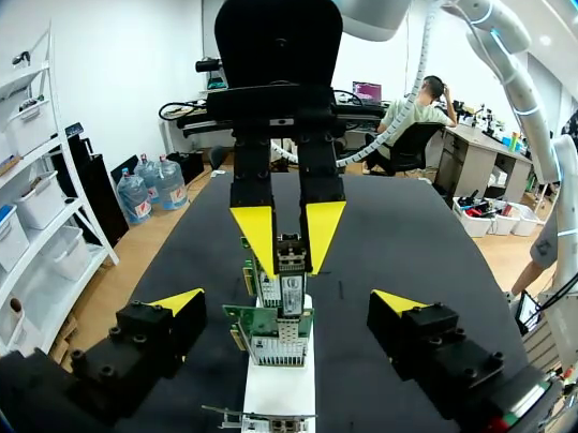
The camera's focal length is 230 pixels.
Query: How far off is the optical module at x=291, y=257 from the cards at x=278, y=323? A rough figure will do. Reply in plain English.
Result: It's about 6 centimetres.
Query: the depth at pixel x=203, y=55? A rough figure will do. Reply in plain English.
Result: Maybe 260 centimetres.
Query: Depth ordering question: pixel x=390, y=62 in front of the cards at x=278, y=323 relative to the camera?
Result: No.
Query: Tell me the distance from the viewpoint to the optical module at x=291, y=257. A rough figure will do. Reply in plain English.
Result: Roughly 13 centimetres.
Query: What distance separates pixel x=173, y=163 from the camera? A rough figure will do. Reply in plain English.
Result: Depth: 175 centimetres.
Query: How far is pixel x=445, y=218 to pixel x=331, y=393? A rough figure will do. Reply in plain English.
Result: Close to 48 centimetres.
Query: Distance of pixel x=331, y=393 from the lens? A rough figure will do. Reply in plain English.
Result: Roughly 20 centimetres.
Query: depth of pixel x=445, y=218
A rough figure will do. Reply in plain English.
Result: 47 centimetres.
